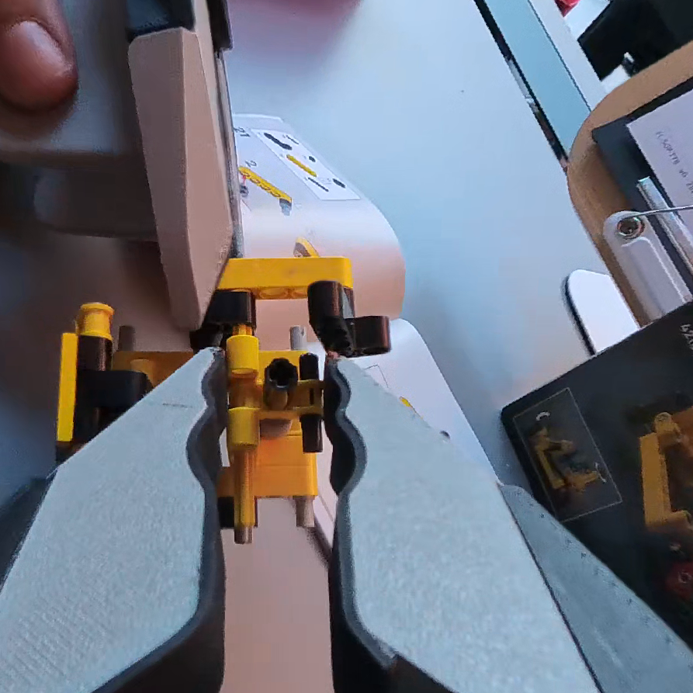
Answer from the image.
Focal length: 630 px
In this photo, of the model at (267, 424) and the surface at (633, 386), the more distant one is the surface at (633, 386).
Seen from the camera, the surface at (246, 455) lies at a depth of 13.7cm.
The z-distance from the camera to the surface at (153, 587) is 7.2cm.
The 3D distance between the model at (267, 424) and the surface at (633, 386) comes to 17.8cm.
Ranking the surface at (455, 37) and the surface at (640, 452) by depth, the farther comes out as the surface at (455, 37).
